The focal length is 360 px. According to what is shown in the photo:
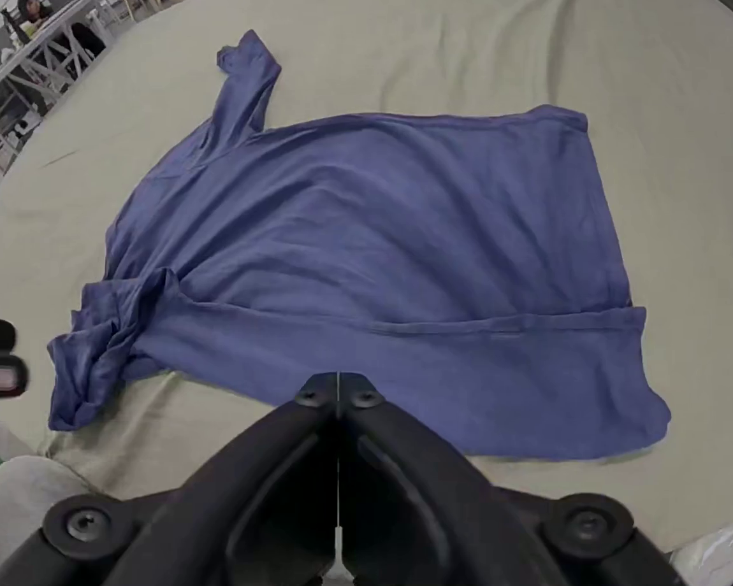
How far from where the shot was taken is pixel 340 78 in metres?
0.426

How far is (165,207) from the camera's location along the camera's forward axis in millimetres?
393

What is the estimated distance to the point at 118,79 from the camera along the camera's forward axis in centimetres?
69.8

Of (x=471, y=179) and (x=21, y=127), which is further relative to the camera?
(x=21, y=127)

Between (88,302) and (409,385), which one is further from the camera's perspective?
(88,302)

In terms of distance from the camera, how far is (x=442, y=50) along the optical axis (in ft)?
1.332

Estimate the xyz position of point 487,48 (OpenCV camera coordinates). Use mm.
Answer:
(170, -312, 387)

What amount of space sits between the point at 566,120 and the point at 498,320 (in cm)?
23.0

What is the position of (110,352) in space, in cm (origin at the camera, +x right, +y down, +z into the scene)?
(-24.5, 7.1, 29.6)

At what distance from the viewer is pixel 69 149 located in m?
0.585

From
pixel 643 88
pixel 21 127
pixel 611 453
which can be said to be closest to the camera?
pixel 611 453

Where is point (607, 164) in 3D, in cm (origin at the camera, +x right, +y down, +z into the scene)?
(23.3, -10.8, 28.2)

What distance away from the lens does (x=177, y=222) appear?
381mm

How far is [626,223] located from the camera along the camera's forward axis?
0.846 ft

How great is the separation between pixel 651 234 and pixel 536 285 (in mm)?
121

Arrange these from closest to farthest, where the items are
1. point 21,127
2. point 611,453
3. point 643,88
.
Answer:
point 611,453, point 643,88, point 21,127

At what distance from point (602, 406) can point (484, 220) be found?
17.4 centimetres

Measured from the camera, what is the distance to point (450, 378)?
249mm

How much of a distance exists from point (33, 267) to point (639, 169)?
2.719 ft

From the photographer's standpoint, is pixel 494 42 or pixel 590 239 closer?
pixel 590 239

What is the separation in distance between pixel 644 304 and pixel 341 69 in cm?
46.0

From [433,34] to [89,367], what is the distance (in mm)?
609

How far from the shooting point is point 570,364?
231mm
